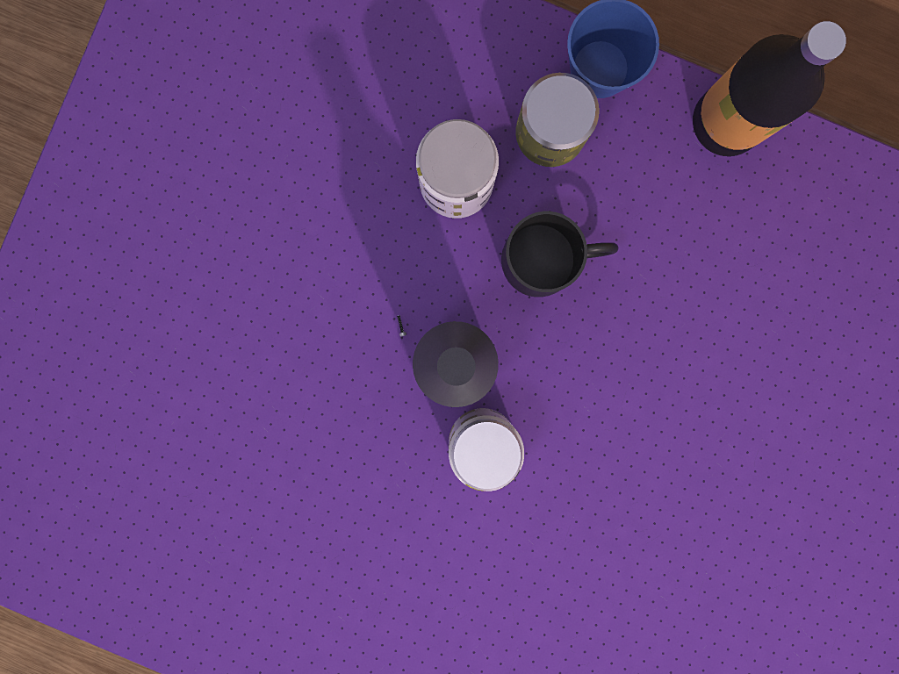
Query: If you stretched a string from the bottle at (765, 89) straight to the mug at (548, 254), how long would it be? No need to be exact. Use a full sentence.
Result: The actual distance between the bottle at (765, 89) and the mug at (548, 254) is close to 29 centimetres.
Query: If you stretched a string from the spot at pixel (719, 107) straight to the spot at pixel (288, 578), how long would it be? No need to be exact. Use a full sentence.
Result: The actual distance between the spot at pixel (719, 107) and the spot at pixel (288, 578) is close to 65 centimetres.
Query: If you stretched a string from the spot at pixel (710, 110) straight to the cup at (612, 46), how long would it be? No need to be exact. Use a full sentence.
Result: The actual distance between the spot at pixel (710, 110) and the cup at (612, 46) is close to 14 centimetres.
